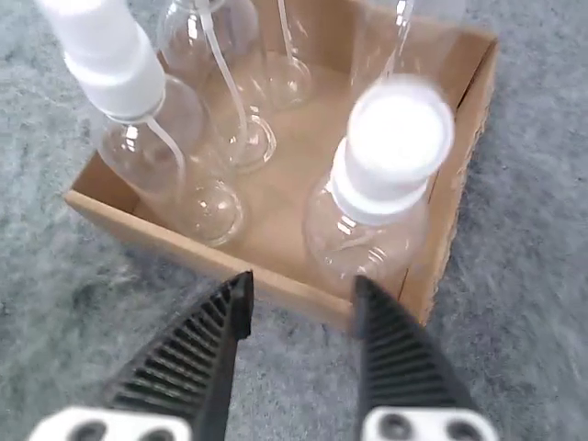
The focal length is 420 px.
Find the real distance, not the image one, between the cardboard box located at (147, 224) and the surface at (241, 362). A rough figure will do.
8 cm
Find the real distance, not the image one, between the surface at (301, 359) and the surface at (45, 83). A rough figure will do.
24 cm
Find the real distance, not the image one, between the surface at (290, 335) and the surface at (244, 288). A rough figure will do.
9 cm
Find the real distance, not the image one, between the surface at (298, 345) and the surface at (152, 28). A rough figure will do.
23 cm
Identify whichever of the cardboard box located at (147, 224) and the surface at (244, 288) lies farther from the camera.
The cardboard box located at (147, 224)
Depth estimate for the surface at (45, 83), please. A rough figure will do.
27 cm
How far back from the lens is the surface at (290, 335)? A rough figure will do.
20 cm
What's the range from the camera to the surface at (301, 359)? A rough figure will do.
20 cm
